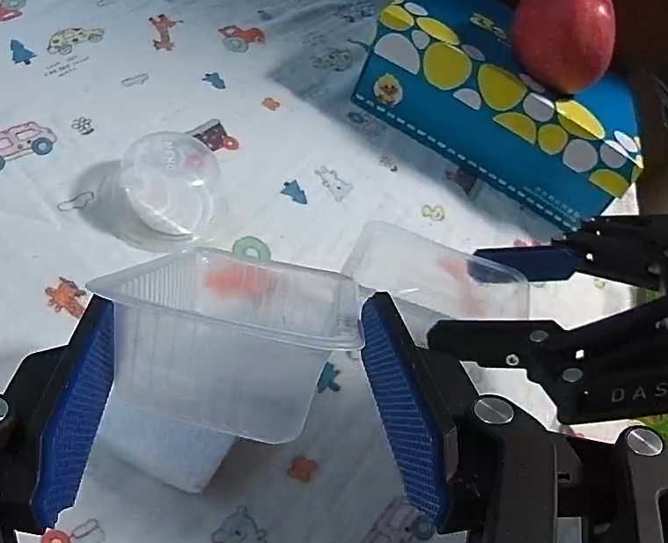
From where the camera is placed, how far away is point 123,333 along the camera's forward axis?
0.106 meters

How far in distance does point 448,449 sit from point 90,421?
0.210ft

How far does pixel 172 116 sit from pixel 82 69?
7.5 cm

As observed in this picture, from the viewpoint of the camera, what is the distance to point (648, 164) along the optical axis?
48.8cm

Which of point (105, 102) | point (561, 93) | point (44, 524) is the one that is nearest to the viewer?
point (44, 524)

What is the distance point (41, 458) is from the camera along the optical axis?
0.224 feet

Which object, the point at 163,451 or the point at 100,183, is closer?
the point at 163,451

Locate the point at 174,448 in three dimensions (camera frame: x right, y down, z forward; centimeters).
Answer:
(-5.8, 7.0, 19.7)

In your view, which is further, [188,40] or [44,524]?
[188,40]

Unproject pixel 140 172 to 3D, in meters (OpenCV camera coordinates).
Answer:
(-0.106, -0.053, 0.281)

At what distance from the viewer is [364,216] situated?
0.340 meters

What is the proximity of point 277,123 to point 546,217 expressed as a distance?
223 millimetres

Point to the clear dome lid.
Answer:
(169, 190)

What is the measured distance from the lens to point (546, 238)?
15.37 inches

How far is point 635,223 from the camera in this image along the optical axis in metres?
0.251

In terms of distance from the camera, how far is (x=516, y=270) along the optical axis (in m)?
0.263

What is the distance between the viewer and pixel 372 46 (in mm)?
362
